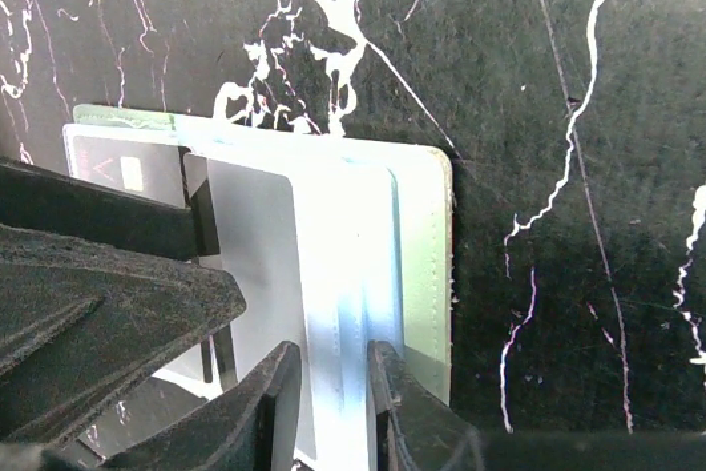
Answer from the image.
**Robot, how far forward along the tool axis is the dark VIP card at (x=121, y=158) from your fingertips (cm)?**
7.9 cm

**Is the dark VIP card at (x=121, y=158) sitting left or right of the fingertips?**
left

